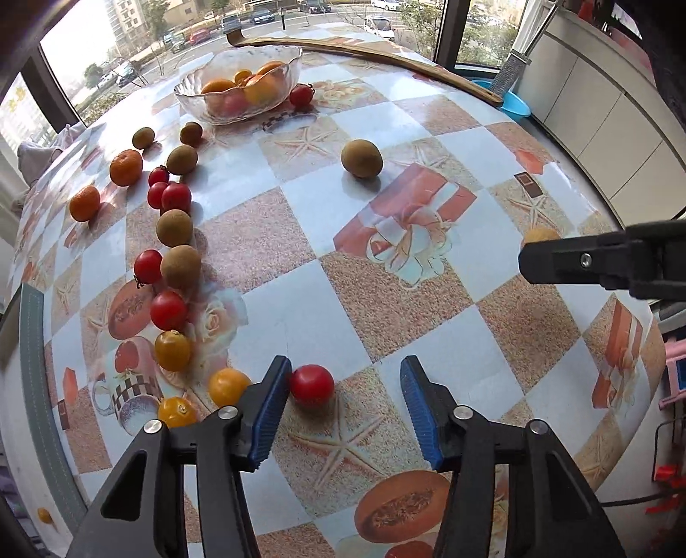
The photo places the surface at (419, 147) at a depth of 177 mm.
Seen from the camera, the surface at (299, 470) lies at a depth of 108 mm.
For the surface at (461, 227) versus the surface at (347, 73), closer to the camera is the surface at (461, 227).
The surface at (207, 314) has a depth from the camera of 135 mm.
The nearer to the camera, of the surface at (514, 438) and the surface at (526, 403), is the surface at (514, 438).
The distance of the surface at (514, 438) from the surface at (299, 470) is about 98 mm.
